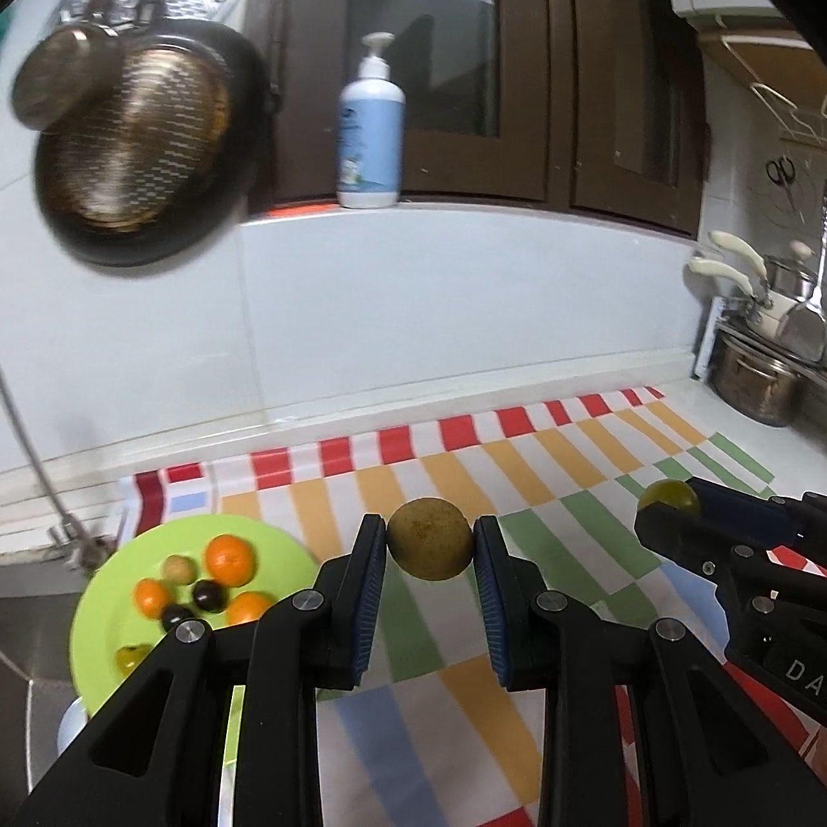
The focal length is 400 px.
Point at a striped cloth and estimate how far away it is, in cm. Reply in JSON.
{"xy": [428, 743], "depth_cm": 17.9}
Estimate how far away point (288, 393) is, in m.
0.38
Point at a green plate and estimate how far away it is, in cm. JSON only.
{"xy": [112, 609], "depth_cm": 21.4}
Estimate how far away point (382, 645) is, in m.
0.24
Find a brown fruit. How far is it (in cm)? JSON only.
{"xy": [428, 533], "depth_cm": 11.3}
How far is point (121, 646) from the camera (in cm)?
19.5
